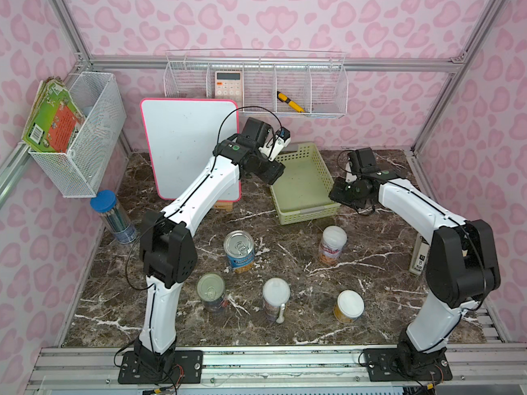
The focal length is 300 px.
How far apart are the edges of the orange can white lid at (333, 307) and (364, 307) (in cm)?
8.0
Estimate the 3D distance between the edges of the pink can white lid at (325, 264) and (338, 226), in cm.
13.5
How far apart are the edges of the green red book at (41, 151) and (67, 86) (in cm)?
17.7
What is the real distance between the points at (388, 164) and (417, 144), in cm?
17.0
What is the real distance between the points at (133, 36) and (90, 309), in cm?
80.8
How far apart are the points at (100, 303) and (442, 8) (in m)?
1.292
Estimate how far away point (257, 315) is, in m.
0.834
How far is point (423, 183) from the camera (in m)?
1.150
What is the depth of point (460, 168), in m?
1.034
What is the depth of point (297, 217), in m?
0.984
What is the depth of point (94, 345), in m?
0.788
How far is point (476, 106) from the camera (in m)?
0.952
